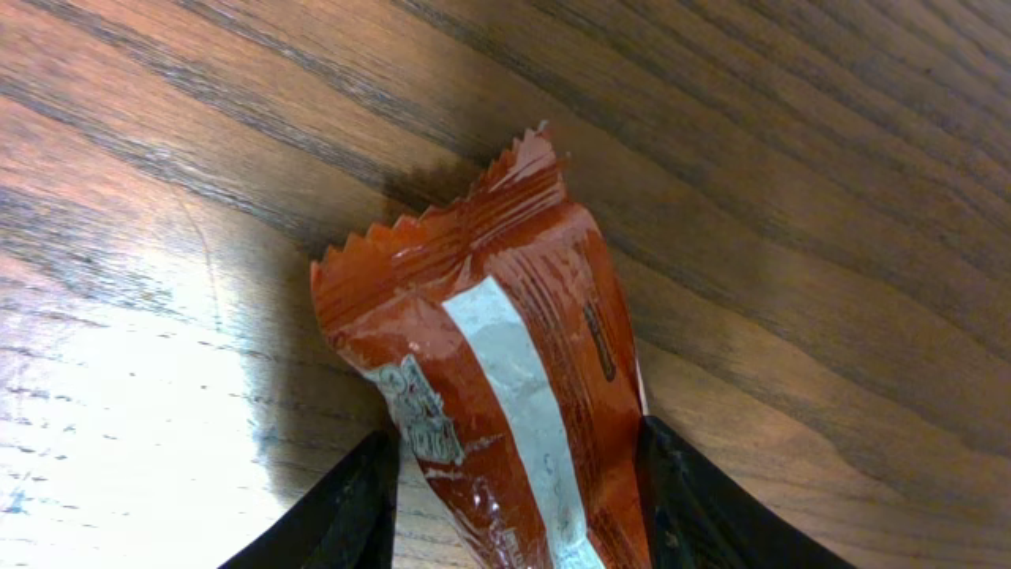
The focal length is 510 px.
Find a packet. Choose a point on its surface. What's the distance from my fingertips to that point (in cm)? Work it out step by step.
Where the fingertips would meet: pixel (499, 470), depth ≈ 9.5 cm
Packet: pixel (471, 313), depth ≈ 7.8 cm
Ahead = object depth - fingertip depth = 7.8 - 9.5 = -1.7 cm
Right of the fingertips ≈ -0.4 cm
Down from the fingertips ≈ -3.0 cm
Straight-line distance = √(ahead² + right² + down²) = √((-1.7)² + (-0.4)² + (-3.0)²) = 3.5 cm
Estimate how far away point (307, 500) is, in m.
0.069
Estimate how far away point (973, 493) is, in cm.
15.4
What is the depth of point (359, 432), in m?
0.099
